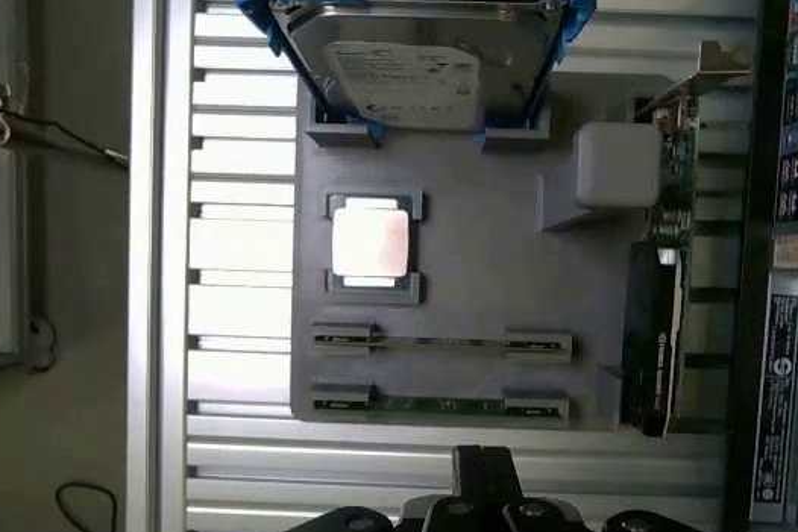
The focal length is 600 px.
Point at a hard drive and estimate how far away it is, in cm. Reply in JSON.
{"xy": [408, 41], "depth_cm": 21.9}
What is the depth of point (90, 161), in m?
0.665
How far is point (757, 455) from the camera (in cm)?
33.6
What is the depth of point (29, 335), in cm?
115.8
